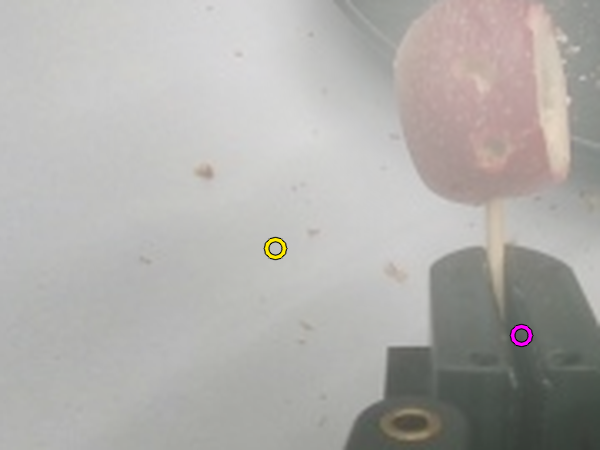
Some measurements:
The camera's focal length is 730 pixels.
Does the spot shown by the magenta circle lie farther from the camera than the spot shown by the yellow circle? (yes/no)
no

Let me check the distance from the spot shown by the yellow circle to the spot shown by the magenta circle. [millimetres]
roughly 95 mm

